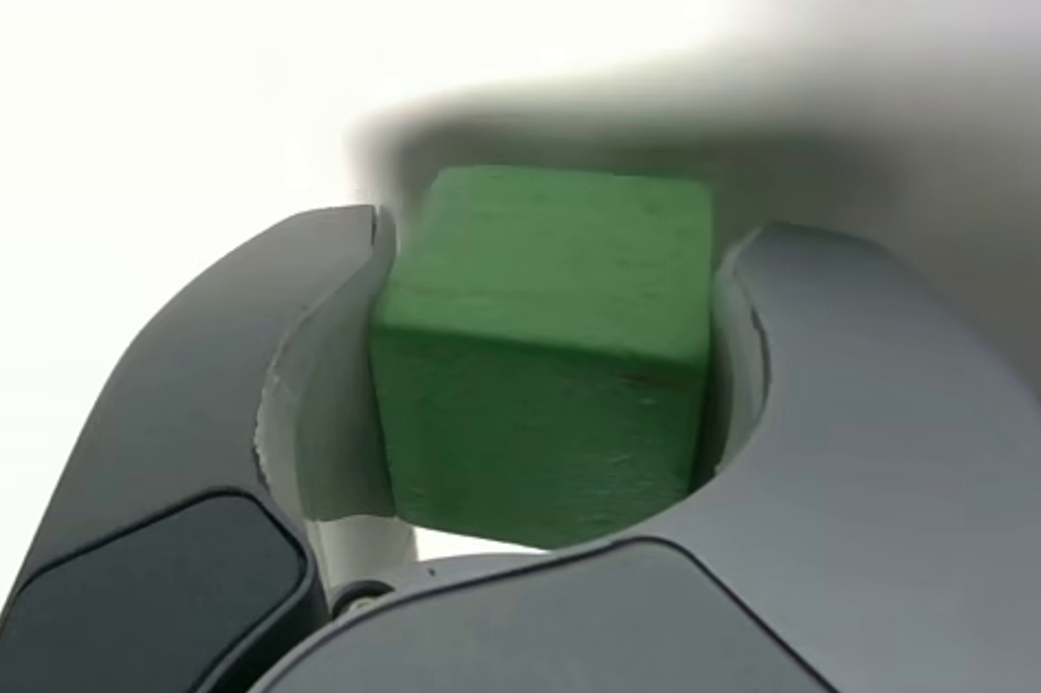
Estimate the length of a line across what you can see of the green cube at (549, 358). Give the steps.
Actual size ≈ 3.8 cm
Opposite edges: (371, 346), (707, 369)
Apparent size = √((707 - 371)² + (369 - 346)²) = 337 px
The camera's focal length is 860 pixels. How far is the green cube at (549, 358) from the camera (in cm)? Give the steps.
Distance from the camera = focal length × actual size / apparent size = 860 × 3.8 / 337 = 9.7 cm
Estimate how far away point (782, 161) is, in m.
0.129
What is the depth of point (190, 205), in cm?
17.7
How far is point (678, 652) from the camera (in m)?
0.054
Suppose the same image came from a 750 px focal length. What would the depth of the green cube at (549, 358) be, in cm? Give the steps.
Distance from the camera = focal length × actual size / apparent size = 750 × 3.8 / 337 = 8.5 cm
